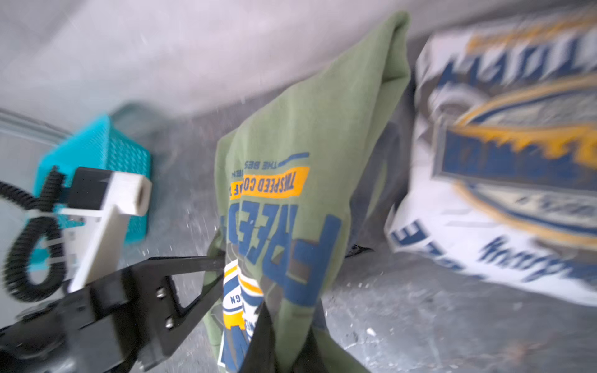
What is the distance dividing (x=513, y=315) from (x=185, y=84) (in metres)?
0.534

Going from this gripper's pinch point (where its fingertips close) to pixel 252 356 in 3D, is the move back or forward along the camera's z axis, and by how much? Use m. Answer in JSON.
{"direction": "back", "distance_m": 0.032}

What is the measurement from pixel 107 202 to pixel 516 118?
1.130ft

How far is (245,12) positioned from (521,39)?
0.304 m

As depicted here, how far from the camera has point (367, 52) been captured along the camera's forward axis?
0.337 feet

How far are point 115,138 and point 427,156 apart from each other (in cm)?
50.5

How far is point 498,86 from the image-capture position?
0.204 metres

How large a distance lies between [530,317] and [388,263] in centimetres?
11.8

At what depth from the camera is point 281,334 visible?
0.066 metres

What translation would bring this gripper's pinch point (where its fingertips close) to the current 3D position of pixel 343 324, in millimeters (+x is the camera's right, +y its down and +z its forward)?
(68, 105, 156)

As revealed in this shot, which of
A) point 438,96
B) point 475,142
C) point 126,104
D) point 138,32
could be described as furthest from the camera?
point 126,104

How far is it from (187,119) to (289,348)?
47.8 centimetres

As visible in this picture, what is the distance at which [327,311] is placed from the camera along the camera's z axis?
0.261 m

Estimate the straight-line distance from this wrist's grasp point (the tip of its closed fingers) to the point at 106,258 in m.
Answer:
0.138

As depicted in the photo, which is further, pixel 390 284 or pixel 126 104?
pixel 126 104

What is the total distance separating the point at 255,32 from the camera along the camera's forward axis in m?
0.296

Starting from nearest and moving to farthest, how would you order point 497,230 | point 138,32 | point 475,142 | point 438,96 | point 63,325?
point 63,325 → point 497,230 → point 475,142 → point 438,96 → point 138,32

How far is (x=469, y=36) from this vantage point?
0.229m

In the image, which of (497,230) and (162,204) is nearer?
(497,230)

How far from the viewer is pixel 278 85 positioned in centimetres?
35.8

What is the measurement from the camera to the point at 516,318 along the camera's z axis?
0.191 meters

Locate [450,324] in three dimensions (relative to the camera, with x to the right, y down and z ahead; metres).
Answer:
(0.163, 0.130, 0.209)

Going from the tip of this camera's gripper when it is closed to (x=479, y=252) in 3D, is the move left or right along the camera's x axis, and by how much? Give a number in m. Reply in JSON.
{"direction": "right", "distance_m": 0.159}

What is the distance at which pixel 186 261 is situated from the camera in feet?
0.549

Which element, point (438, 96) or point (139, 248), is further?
point (139, 248)

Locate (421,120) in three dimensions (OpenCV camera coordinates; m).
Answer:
(0.140, -0.064, 0.219)

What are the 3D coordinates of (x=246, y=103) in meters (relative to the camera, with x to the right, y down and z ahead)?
(-0.074, -0.141, 0.382)
